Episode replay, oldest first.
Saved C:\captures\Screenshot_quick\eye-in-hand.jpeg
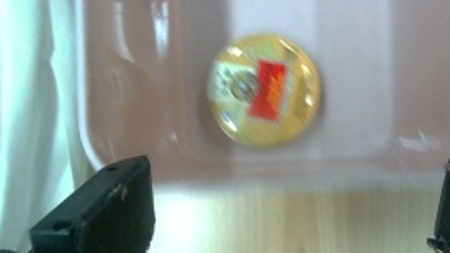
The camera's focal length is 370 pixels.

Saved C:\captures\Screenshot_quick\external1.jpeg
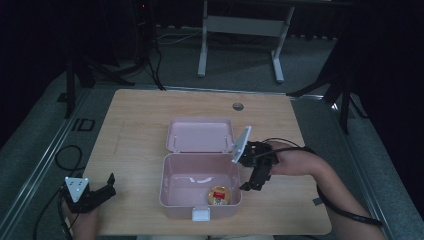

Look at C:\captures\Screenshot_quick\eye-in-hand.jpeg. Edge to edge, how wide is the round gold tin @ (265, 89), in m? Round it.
0.07m.
